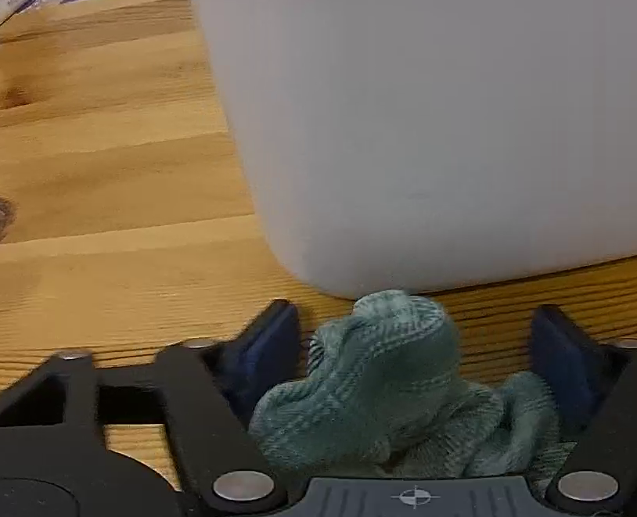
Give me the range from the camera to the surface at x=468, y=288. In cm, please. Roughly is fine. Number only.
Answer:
17
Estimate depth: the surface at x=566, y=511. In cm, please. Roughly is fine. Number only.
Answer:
6
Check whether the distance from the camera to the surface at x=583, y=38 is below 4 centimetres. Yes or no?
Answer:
No.
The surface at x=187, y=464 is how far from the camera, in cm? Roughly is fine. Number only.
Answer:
7
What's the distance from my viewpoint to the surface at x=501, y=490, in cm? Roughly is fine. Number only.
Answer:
6
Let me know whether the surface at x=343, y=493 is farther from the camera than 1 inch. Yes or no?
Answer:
Yes.
